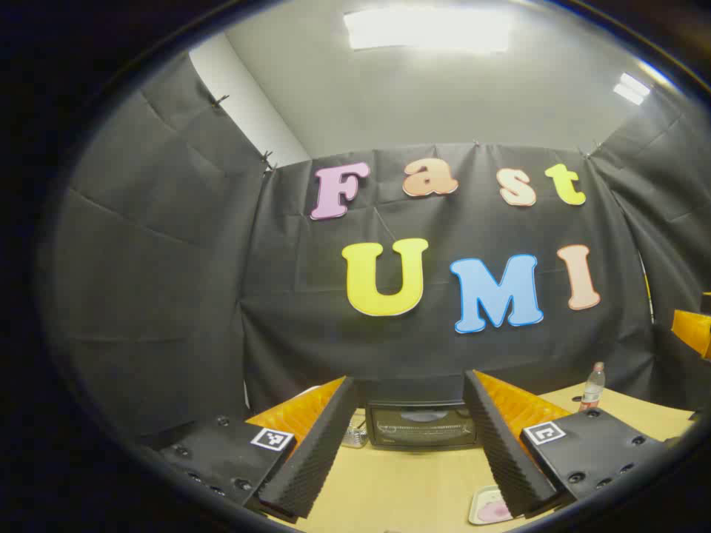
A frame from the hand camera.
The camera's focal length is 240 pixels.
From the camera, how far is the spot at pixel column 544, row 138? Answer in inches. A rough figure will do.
That's 68 in.
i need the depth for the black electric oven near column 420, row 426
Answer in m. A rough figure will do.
0.46 m.
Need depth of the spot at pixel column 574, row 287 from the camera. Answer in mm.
Approximately 658 mm.
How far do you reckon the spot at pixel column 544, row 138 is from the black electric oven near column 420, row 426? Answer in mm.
3229 mm
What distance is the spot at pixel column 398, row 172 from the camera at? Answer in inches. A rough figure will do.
That's 44 in.
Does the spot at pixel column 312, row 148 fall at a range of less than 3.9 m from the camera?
Yes
